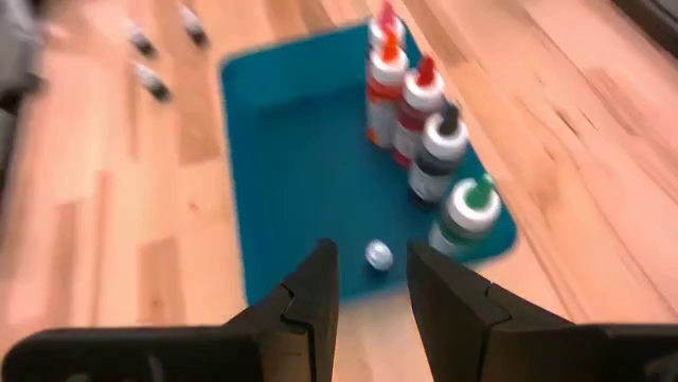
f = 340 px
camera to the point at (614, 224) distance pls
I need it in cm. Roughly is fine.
Roughly 29 centimeters.

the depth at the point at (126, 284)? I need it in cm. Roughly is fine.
Roughly 31 centimeters from the viewpoint.

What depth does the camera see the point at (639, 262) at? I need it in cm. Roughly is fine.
27 centimeters.

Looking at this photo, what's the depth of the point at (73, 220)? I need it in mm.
The point at (73, 220) sits about 343 millimeters away.

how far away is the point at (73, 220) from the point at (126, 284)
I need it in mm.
Straight line: 101 millimeters.

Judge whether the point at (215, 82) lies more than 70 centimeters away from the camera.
No.

